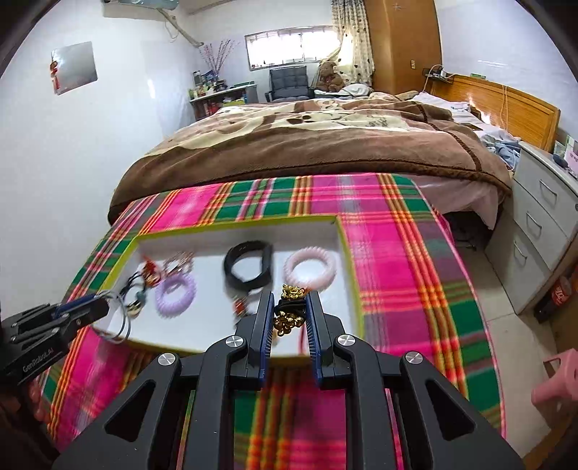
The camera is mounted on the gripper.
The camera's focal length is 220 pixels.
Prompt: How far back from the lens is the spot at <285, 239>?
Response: The spot at <285, 239> sits about 25.4 centimetres away.

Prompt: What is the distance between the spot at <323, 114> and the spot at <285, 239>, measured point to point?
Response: About 94.0 centimetres.

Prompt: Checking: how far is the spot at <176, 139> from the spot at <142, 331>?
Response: Around 99.2 centimetres, point to point.

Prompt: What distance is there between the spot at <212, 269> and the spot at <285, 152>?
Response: My estimate is 54.4 centimetres.

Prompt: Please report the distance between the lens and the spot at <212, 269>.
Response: Somewhere near 24.4 centimetres.

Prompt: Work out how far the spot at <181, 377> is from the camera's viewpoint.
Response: Roughly 6.0 centimetres from the viewpoint.

